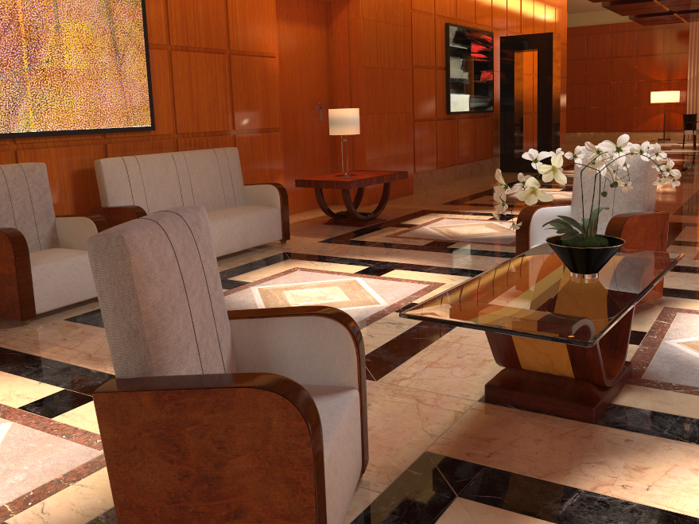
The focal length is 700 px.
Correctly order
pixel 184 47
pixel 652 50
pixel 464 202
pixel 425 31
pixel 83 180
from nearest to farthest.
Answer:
pixel 83 180, pixel 184 47, pixel 464 202, pixel 425 31, pixel 652 50

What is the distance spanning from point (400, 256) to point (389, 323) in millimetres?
1901

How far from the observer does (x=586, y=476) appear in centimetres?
241

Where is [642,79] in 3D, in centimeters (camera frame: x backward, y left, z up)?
(-2205, -936, 582)

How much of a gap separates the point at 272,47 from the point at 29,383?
16.6 feet

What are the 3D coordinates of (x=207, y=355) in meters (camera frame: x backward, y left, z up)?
(-2.11, 0.42, -0.27)

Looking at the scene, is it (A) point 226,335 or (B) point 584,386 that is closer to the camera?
(A) point 226,335

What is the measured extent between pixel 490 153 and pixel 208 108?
24.7ft

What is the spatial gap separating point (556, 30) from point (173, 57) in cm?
1218

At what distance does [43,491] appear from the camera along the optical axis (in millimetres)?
2473

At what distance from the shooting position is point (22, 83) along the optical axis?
16.8ft

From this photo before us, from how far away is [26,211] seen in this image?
4.79 meters

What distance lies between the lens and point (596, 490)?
232 cm

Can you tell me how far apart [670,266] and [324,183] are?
4562 millimetres

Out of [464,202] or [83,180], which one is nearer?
[83,180]

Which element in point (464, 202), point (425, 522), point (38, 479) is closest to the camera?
point (425, 522)

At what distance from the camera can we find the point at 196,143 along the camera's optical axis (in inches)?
264

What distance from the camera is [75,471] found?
2.60m

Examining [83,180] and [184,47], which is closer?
[83,180]

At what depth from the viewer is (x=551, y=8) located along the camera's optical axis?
15.7 metres

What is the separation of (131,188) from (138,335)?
4.09 metres

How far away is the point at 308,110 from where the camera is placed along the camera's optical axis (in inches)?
347

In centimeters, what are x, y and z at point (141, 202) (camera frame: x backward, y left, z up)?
(-577, 170, 49)
